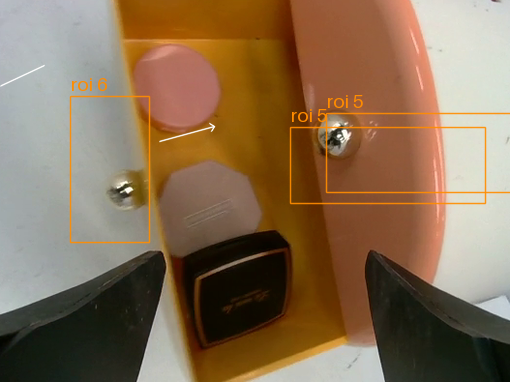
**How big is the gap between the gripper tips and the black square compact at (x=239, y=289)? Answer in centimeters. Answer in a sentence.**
The fingertips are 7.9 cm from the black square compact at (x=239, y=289).

